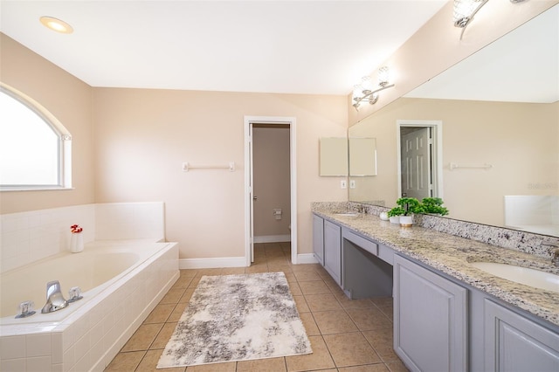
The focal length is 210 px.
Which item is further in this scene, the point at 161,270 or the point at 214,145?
the point at 214,145

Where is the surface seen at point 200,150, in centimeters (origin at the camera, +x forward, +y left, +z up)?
(285, 109, 49)

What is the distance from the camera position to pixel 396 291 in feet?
4.20

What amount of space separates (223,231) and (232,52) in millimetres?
2170

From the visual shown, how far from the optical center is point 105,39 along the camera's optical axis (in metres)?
1.83

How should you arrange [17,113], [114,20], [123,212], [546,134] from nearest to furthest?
1. [546,134]
2. [114,20]
3. [17,113]
4. [123,212]

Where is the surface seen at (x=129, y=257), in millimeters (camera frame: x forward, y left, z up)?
(2268, 1646, -782)

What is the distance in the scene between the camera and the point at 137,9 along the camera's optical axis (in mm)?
1517

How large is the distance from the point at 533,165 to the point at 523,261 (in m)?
0.49

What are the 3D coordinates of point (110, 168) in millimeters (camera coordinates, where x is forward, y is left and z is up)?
(2736, 2240, 226)

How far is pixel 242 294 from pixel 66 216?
2.13m

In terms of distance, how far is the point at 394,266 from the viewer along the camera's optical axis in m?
1.30

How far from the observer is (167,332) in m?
1.65

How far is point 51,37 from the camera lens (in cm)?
178

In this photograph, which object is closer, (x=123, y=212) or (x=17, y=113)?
(x=17, y=113)

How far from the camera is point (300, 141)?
2.98 meters

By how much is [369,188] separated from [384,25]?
164 cm

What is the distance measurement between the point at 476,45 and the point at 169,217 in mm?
3397

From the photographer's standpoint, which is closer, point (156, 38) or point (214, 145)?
point (156, 38)

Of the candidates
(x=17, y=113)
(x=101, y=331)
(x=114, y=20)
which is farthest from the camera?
(x=17, y=113)

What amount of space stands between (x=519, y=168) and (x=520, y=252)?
444 mm

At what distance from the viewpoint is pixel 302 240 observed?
301cm

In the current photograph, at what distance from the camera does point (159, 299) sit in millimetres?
2094
